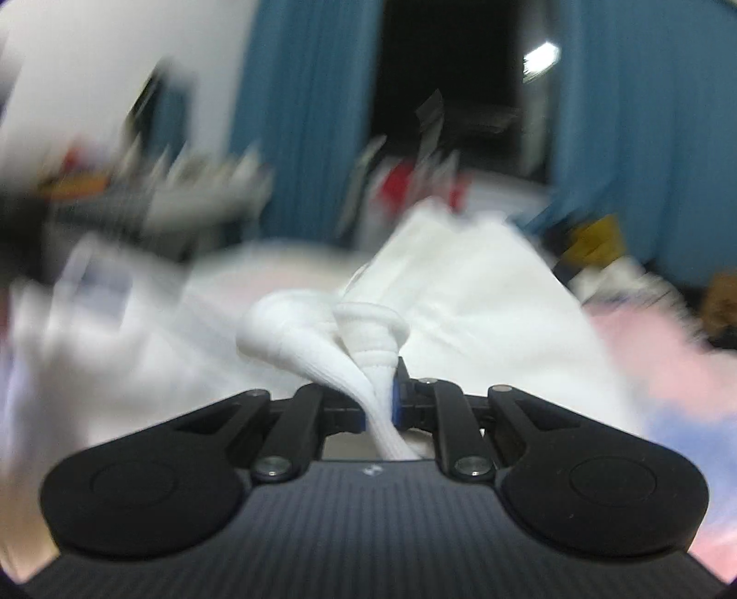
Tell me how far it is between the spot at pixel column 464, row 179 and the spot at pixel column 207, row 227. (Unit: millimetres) About 1575 millimetres.
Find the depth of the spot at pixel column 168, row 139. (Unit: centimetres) About 149.6 centimetres.
